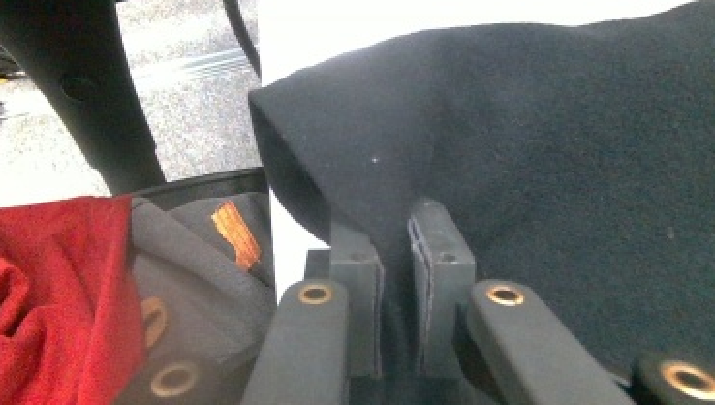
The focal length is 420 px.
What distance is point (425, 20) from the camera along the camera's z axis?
20.1 centimetres

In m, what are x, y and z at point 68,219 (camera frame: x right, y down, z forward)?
(-0.195, 0.012, 0.277)

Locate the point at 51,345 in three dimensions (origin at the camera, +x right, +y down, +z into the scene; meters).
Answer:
(-0.130, 0.061, 0.174)

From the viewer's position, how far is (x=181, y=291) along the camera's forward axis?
23.3 cm

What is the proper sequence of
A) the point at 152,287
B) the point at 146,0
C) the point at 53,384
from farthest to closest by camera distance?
the point at 146,0 → the point at 152,287 → the point at 53,384

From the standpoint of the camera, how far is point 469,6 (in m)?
0.205

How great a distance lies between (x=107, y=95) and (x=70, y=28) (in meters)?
0.060

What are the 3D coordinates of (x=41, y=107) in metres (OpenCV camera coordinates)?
(-0.905, -0.272, 1.170)

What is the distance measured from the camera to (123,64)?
0.313 m

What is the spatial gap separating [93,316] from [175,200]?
0.193 meters

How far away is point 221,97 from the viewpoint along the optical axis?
114.7cm

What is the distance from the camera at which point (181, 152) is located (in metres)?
1.055

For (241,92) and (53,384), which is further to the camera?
(241,92)

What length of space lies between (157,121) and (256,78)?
0.292m

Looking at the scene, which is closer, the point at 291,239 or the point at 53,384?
the point at 291,239

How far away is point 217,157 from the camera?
1038 millimetres

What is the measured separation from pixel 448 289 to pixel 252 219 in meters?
0.210

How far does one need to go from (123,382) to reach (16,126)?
131.7 cm

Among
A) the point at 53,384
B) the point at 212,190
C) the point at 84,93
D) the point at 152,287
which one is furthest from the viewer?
the point at 212,190

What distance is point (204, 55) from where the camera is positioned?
124.7 centimetres

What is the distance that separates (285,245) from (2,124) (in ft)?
4.654

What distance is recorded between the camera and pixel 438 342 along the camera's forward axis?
0.260 feet
